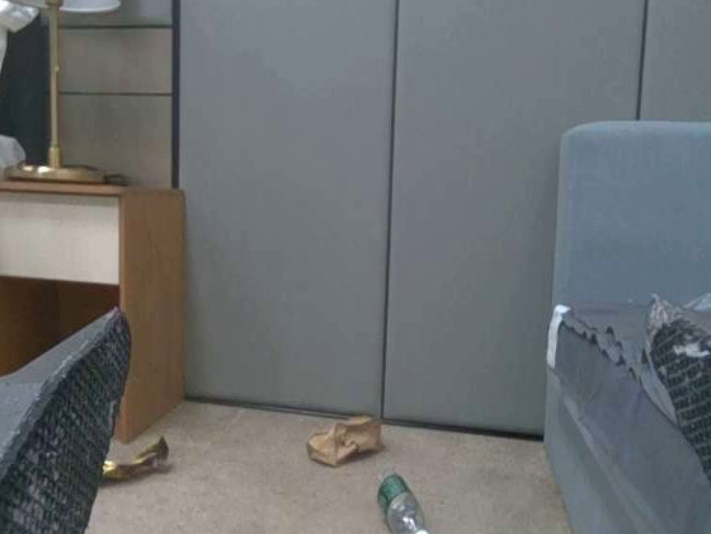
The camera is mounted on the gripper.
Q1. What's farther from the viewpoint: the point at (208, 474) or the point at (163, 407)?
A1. the point at (163, 407)

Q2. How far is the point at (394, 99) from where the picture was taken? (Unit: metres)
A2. about 1.33 metres

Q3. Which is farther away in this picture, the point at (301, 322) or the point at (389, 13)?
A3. the point at (301, 322)

